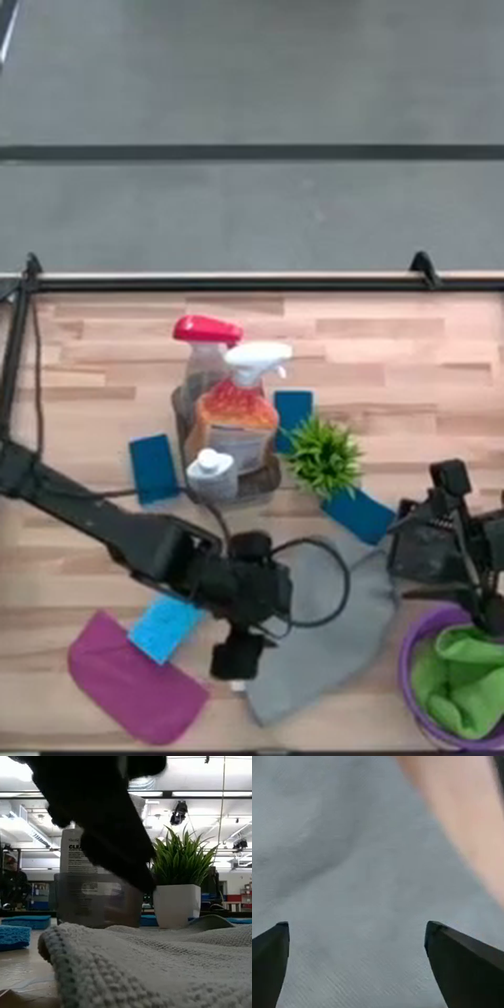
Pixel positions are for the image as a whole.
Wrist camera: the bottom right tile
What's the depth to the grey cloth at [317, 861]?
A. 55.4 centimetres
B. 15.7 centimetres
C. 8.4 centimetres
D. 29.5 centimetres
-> B
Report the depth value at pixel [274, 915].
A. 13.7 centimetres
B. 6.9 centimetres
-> A
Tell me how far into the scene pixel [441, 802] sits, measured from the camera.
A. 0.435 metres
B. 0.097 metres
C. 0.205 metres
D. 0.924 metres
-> C
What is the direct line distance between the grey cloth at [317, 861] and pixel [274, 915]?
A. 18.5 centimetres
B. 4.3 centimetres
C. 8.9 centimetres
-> B
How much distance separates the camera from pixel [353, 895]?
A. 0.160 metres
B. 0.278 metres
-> A
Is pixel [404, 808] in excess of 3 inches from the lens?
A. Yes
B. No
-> A
